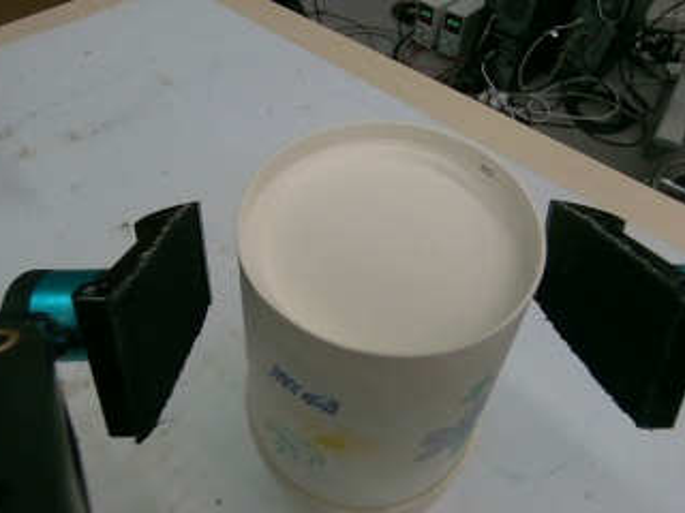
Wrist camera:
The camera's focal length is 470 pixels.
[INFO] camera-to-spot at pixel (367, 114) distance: 15.8 in
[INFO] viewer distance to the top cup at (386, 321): 3.0 in
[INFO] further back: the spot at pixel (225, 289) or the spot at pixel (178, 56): the spot at pixel (178, 56)
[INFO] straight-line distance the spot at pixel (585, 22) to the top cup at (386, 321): 65.8 in
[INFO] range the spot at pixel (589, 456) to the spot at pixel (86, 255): 12.5 in
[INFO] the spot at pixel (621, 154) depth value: 55.0 in
